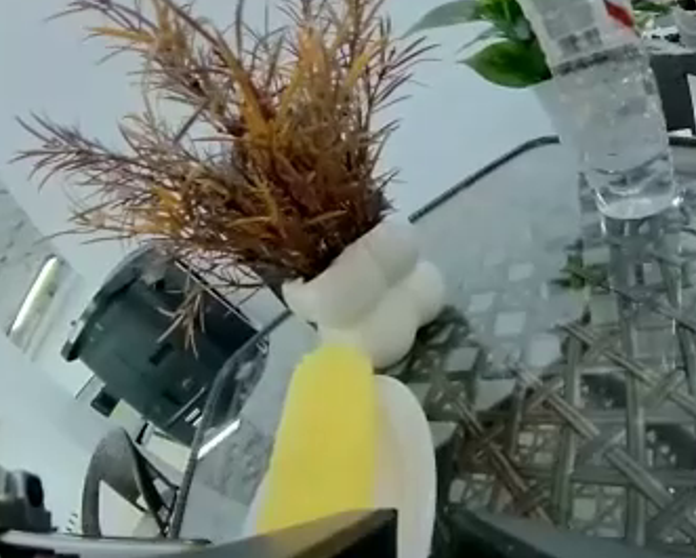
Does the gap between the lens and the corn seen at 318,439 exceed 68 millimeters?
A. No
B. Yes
B. Yes
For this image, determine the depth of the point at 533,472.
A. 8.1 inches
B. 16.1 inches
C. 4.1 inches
C. 4.1 inches
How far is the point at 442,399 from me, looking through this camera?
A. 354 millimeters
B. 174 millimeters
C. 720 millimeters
B. 174 millimeters
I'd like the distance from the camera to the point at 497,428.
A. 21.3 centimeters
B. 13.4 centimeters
B. 13.4 centimeters
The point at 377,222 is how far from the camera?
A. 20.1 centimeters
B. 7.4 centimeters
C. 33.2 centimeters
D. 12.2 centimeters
A. 20.1 centimeters
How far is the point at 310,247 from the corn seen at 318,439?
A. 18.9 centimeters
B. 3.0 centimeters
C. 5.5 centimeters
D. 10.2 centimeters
D. 10.2 centimeters
